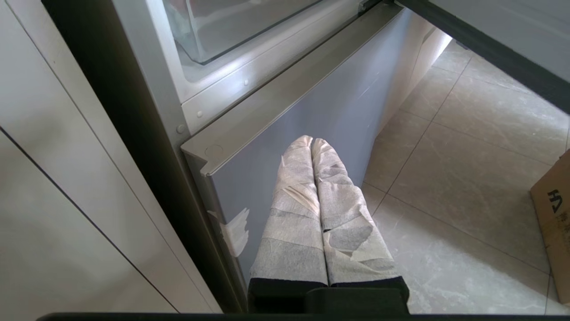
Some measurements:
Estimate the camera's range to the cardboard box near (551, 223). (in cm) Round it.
roughly 105 cm

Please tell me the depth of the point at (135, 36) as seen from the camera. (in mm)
roughly 198 mm

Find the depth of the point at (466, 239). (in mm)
roughly 1093 mm

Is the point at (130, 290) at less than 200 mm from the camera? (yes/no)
no

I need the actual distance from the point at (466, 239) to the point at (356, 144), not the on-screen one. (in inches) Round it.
roughly 28 in

